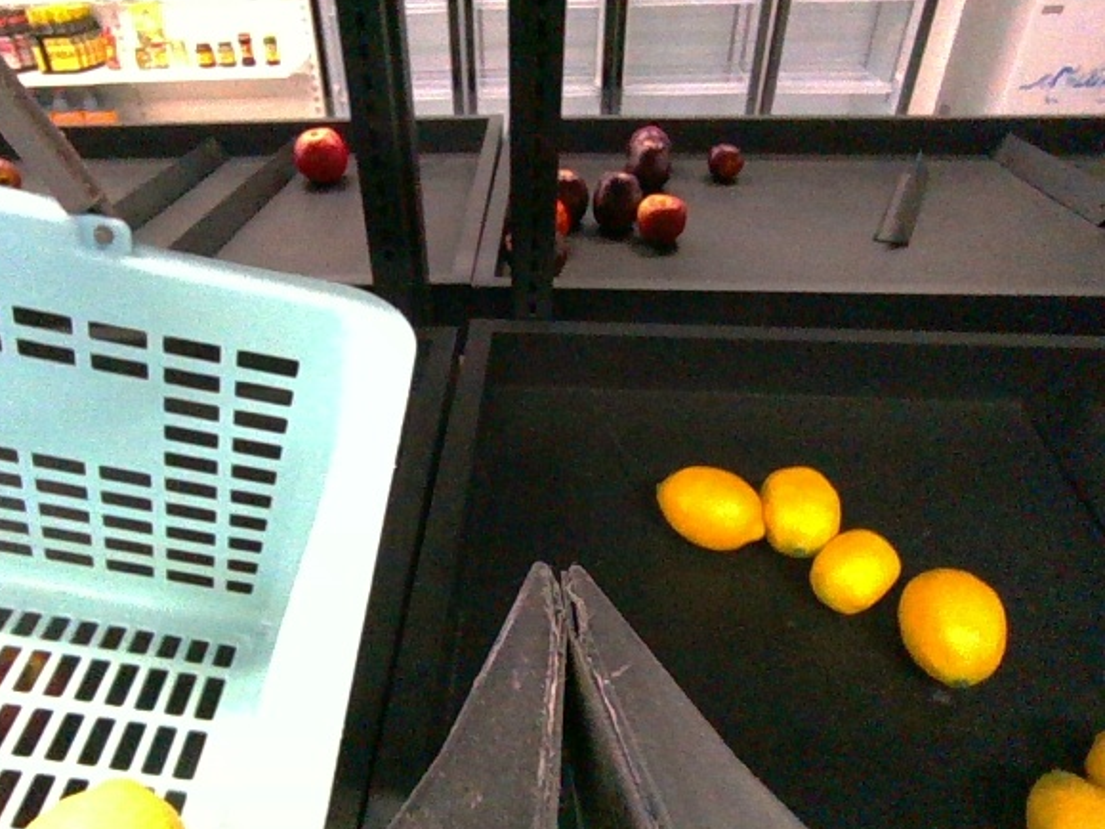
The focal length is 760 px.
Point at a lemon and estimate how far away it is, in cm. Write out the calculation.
Pixel: (708, 503)
Opposite edges: (661, 509), (760, 509)
Apparent size = 760 - 661 = 99 px
Real size ≈ 8.2 cm
Depth = focal length × real size / apparent size = 760 × 8.2 / 99 = 62.9 cm
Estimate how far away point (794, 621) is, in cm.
58.7
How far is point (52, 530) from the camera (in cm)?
37.5
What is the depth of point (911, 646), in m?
0.550
